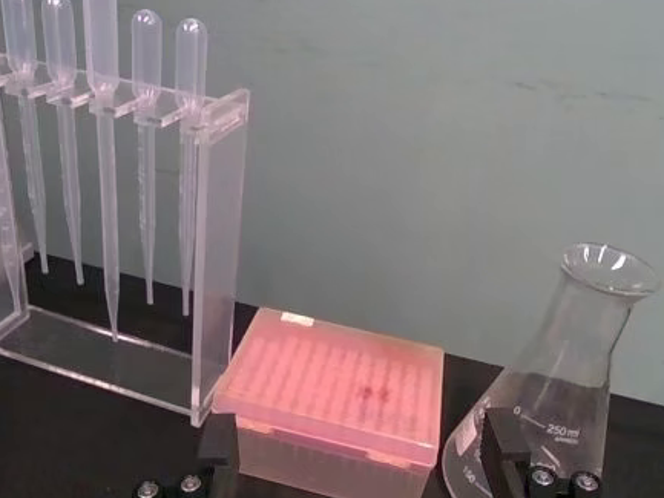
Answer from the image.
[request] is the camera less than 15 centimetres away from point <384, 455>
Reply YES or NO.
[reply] NO
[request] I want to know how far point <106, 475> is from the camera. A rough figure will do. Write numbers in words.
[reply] thirty-one centimetres
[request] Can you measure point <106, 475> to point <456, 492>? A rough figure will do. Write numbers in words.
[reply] eighteen centimetres
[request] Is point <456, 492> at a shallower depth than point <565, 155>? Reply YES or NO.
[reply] YES
